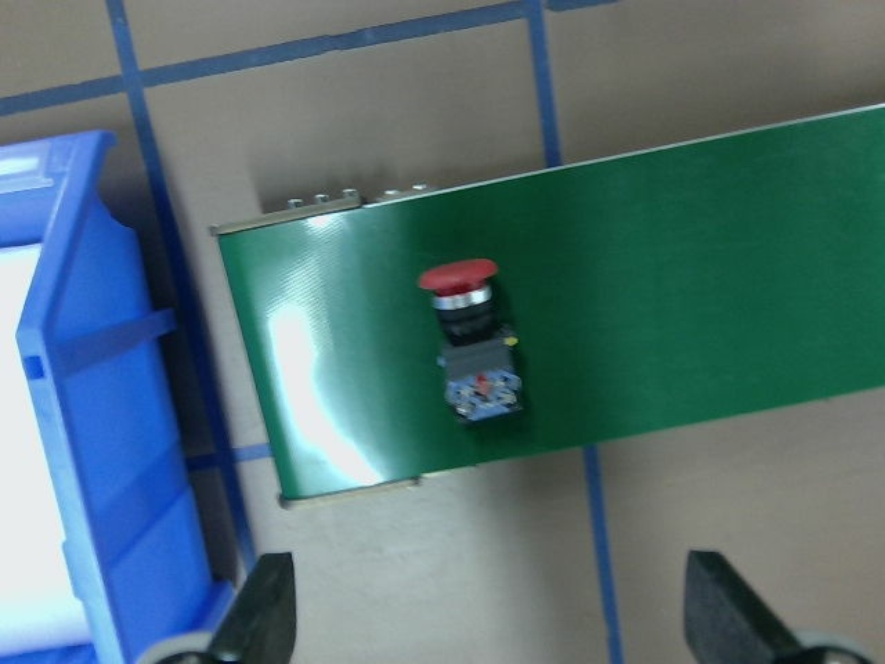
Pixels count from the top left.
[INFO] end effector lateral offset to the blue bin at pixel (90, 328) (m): 0.186 left
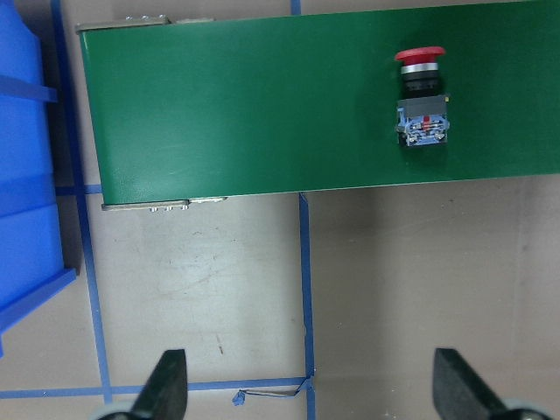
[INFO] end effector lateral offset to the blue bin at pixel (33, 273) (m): 0.247 left
